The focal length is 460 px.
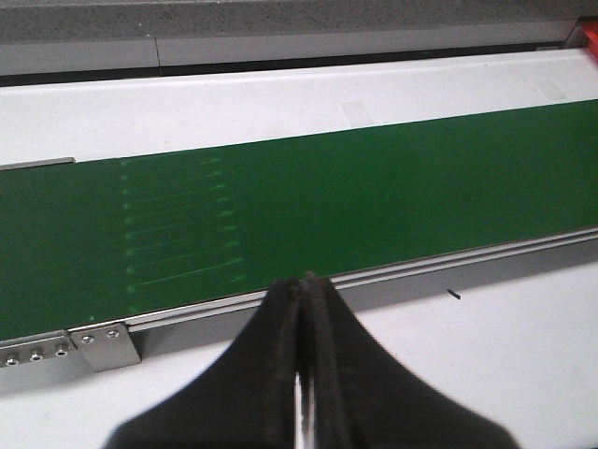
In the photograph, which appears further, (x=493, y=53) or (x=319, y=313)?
(x=493, y=53)

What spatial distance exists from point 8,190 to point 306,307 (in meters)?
0.342

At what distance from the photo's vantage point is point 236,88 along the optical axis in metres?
0.567

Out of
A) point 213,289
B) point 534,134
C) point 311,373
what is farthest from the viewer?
point 534,134

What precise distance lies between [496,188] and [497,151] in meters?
0.049

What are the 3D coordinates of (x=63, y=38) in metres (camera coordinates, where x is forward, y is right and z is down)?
(0.501, -0.257, -0.179)

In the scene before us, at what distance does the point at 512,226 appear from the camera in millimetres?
377

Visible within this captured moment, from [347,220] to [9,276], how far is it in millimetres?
244

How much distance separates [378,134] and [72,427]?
0.341 meters

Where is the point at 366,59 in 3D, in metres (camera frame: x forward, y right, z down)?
(0.626, 0.091, -0.196)

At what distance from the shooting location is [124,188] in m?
0.370

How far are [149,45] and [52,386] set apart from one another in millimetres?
375

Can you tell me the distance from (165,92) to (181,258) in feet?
0.941

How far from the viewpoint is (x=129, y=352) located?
1.090 ft

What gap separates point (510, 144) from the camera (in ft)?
1.446

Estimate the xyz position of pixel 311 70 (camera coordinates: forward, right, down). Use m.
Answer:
(0.604, 0.016, -0.175)

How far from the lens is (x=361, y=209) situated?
0.376 metres

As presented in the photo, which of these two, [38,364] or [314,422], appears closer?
[314,422]

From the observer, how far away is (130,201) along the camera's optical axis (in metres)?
0.362

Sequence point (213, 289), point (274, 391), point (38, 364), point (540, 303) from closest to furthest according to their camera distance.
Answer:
point (274, 391) → point (213, 289) → point (38, 364) → point (540, 303)

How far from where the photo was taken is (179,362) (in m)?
0.356

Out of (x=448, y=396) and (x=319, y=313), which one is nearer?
(x=319, y=313)

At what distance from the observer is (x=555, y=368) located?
378mm
